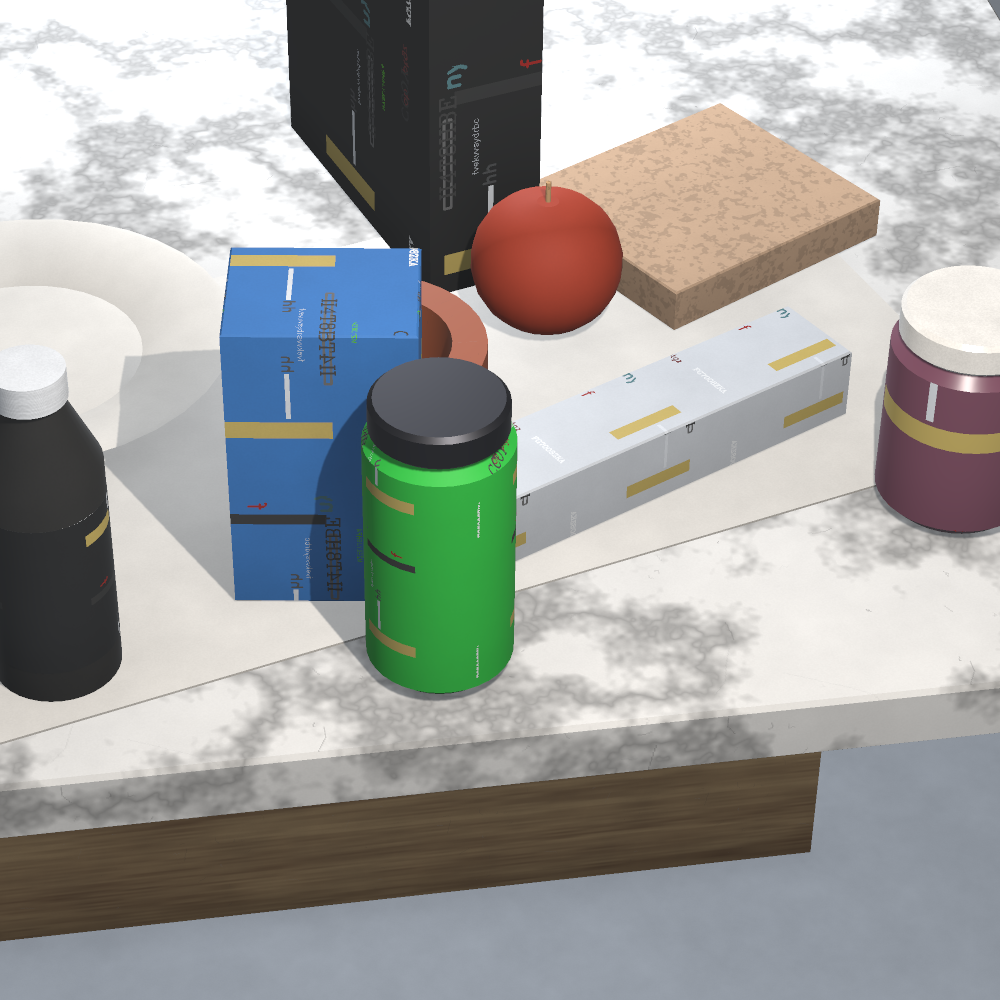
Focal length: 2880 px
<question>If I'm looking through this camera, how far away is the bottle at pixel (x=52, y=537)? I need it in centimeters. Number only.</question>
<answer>109.7</answer>
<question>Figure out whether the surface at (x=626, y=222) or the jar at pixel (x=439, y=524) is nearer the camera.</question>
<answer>jar at pixel (x=439, y=524)</answer>
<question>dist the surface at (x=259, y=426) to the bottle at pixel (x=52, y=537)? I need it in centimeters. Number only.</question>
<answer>9.7</answer>
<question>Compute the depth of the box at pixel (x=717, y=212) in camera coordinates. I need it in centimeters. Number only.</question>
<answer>139.5</answer>
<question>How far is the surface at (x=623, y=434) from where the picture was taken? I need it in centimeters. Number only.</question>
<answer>123.2</answer>
